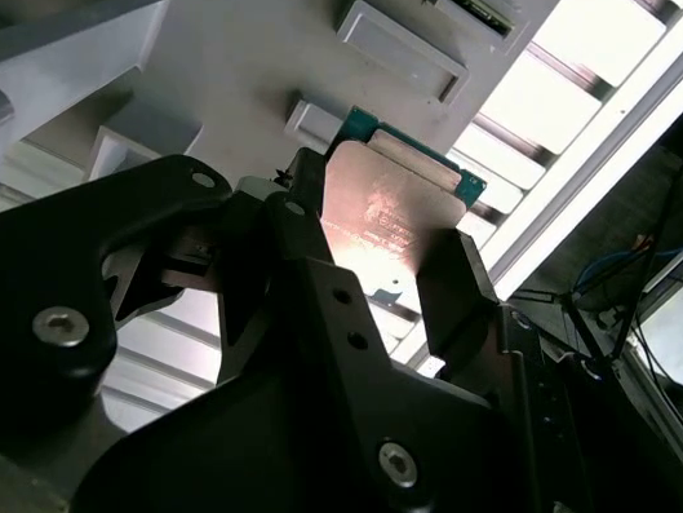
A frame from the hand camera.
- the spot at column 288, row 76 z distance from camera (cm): 22.9
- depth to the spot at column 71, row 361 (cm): 6.3
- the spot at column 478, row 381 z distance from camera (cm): 10.5
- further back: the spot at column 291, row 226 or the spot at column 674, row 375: spot at column 674, row 375
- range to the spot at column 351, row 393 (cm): 7.0
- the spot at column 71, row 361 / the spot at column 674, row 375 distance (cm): 158.9
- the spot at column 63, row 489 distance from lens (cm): 5.8
